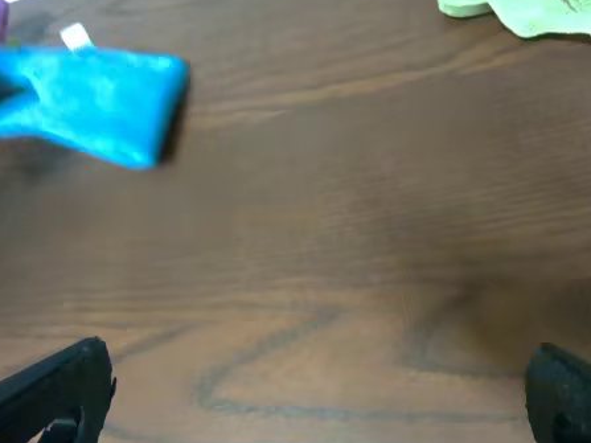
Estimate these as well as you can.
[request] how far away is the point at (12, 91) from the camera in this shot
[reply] Close to 36.5 centimeters.
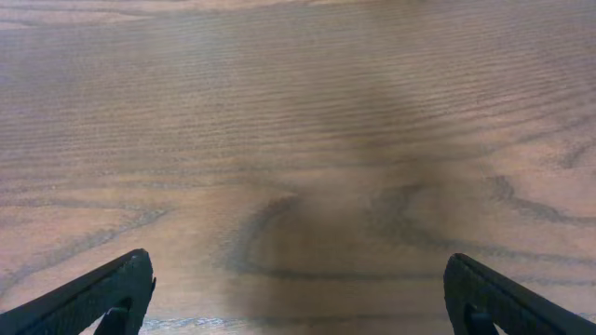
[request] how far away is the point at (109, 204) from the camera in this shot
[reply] Close to 18.8 centimeters.
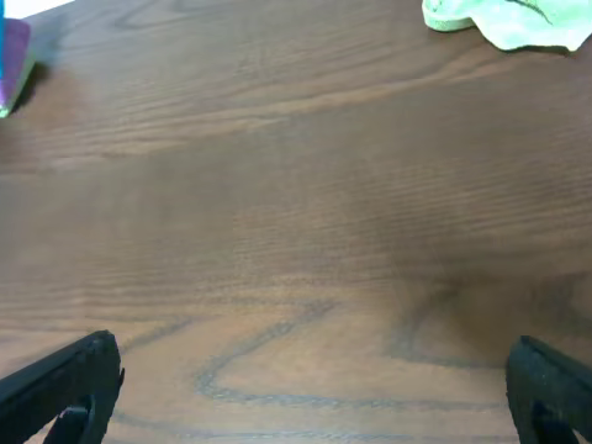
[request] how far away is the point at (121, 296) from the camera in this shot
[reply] Close to 33.4 centimeters.
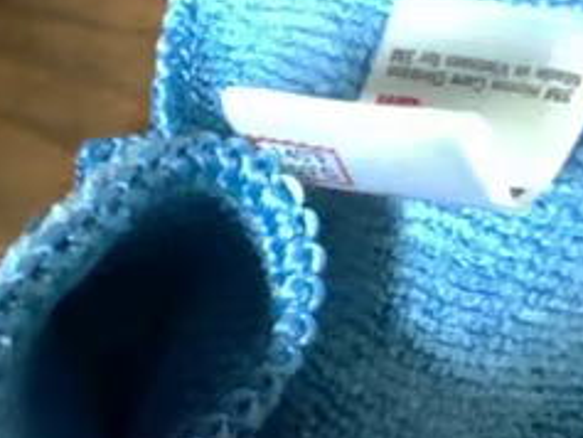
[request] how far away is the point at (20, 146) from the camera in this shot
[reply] Close to 16.2 centimeters.
